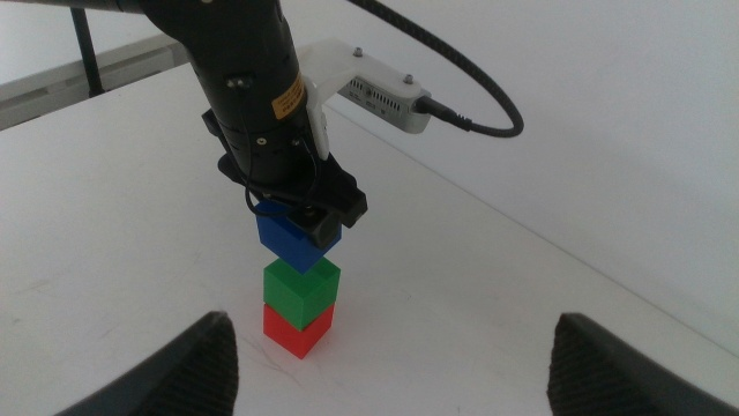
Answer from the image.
1. How close are the fingertips to the green cube, distance-wise? Use cm. Reply in plain English.
It's 34.2 centimeters.
